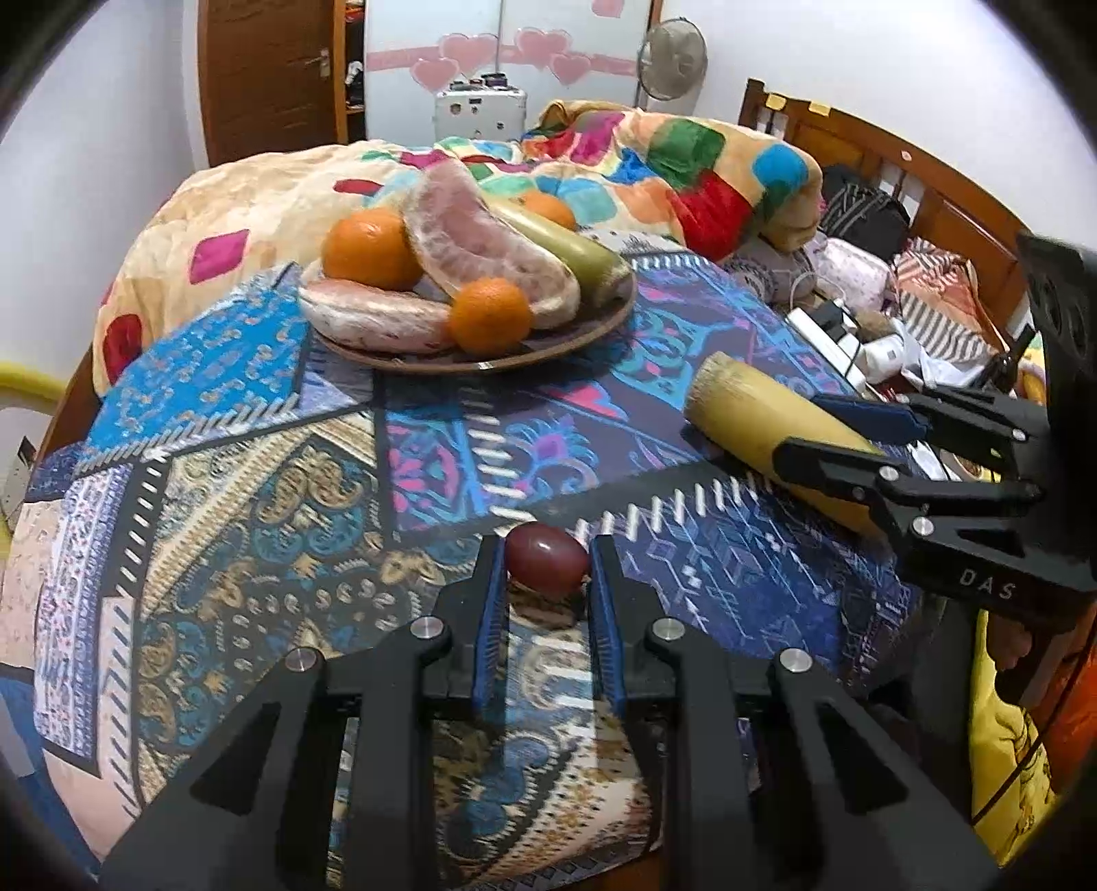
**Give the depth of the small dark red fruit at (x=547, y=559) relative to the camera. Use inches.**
About 4.3 in.

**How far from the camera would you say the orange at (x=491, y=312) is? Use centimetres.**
About 17.4 cm.

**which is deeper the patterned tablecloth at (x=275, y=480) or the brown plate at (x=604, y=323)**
The brown plate.

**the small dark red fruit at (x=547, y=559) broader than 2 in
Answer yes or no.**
No.

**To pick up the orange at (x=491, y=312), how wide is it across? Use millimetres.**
About 38 mm.

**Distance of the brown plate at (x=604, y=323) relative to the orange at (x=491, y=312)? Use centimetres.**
About 6.0 cm.

